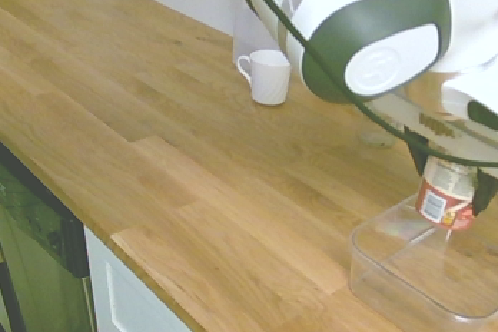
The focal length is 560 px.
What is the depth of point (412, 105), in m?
0.54
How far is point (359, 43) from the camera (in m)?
0.36
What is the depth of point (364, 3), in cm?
36.0
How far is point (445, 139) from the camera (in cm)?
53.8
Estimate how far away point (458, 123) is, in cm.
50.8
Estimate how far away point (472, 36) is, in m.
0.41
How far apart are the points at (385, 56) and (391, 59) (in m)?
0.006
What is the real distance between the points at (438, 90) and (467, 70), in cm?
2.8
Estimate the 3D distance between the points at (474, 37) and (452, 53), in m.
0.02
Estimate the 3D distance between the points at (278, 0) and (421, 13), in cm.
10.6
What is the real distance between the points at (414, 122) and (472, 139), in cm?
7.4
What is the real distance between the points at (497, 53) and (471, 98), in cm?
3.7
